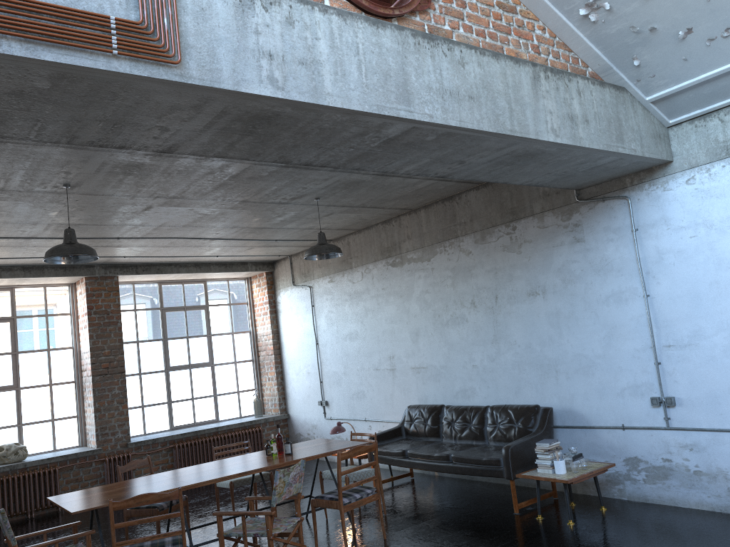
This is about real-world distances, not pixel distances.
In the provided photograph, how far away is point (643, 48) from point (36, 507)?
10131 mm

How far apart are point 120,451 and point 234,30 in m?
9.02

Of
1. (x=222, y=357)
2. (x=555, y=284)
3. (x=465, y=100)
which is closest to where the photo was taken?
(x=465, y=100)

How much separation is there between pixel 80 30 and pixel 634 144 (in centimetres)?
485

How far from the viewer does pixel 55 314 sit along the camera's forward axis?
1108 centimetres

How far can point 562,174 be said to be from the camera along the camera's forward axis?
6315 mm

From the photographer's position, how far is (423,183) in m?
7.92

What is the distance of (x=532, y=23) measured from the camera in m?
5.42

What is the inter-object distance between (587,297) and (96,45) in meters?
5.74

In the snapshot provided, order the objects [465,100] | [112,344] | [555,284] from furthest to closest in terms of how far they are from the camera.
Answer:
1. [112,344]
2. [555,284]
3. [465,100]

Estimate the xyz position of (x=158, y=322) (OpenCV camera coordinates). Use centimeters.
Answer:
(-397, 94, 1216)

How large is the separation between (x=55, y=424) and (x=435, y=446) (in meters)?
6.79

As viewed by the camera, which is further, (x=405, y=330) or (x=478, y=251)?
(x=405, y=330)

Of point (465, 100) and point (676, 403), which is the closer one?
point (465, 100)

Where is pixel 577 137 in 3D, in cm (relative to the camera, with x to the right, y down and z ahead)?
(180, -115, 535)

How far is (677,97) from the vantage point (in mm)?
5963

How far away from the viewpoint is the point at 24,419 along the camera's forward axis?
1056 centimetres

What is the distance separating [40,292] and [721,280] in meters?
10.3

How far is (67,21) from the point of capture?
2.96 m

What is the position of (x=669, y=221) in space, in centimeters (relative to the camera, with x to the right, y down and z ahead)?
(306, -53, 635)

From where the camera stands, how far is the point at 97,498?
18.8 ft

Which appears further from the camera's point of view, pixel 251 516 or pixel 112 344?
pixel 112 344

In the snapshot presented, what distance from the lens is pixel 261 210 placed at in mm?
8317
